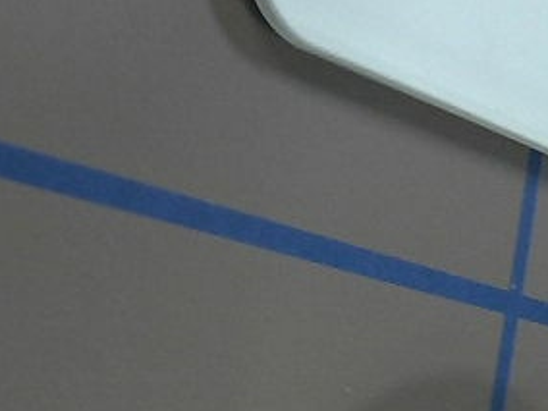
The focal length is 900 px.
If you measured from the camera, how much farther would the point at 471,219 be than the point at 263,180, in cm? 7.8
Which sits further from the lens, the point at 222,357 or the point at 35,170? point at 222,357
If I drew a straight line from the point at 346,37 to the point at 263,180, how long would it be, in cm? 6.2
